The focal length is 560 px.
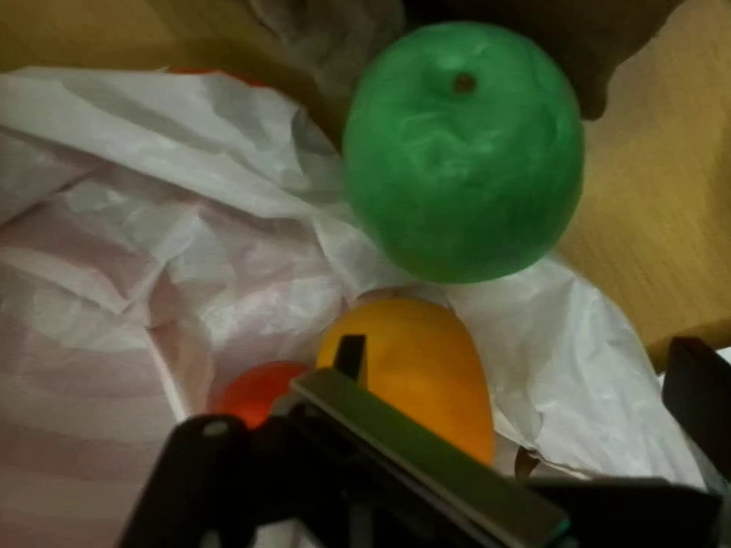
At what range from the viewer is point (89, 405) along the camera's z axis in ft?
0.79

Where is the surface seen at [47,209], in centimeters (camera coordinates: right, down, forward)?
(-11.7, -2.4, 21.9)

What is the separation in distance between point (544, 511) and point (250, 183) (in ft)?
0.48

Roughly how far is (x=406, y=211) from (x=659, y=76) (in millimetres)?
143

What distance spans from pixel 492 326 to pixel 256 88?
0.388 feet

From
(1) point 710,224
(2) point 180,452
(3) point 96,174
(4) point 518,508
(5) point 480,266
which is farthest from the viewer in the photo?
(1) point 710,224

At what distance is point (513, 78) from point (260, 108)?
0.291 feet

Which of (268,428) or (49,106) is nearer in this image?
(268,428)

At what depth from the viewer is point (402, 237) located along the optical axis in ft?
0.51

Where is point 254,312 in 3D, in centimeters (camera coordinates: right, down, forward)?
(-4.6, 1.6, 23.7)

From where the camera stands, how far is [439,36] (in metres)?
0.15

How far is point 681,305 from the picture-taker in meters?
0.25

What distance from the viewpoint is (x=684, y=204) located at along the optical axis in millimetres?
237

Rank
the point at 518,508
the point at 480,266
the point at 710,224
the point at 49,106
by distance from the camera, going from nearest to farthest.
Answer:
the point at 518,508 < the point at 480,266 < the point at 49,106 < the point at 710,224

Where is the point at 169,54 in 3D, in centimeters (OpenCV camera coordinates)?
(-6.9, -7.8, 20.4)

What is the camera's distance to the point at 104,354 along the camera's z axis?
0.23m

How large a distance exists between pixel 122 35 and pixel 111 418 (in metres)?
0.15

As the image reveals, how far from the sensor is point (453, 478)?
0.272ft

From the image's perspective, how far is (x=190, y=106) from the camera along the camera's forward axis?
186 mm

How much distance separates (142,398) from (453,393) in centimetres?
13.7

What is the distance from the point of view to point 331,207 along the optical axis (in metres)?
0.20

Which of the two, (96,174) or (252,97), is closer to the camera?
(252,97)

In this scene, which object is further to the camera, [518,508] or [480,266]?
[480,266]
